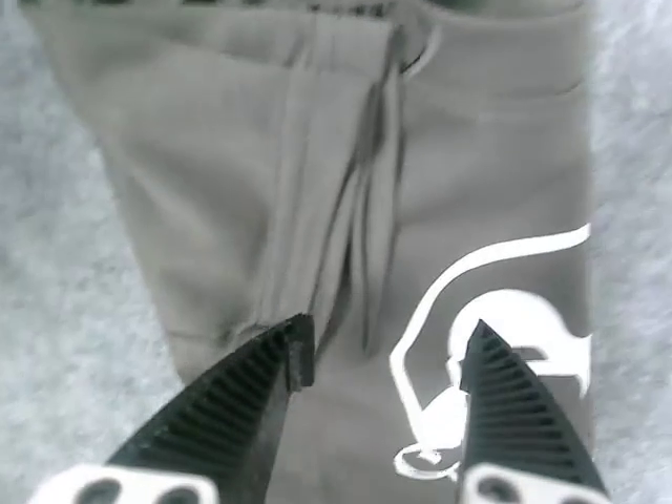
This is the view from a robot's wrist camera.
What distance separates point column 143, row 469 from point column 311, row 77? Use millimetres. Answer in JSON.
Answer: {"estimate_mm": 92}
Which is more close to camera, point column 143, row 469 or point column 423, row 106? Answer in JSON.
Answer: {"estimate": "point column 143, row 469"}
Who's closer to the camera, point column 161, row 236 or point column 311, row 77? Answer in JSON.
Answer: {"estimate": "point column 311, row 77"}
Nearer to camera: point column 24, row 244, or point column 235, row 210? Answer in JSON.
Answer: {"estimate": "point column 235, row 210"}
dist point column 24, row 244 to point column 161, row 236? Use millimetres. Answer in JSON.
Answer: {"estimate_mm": 52}
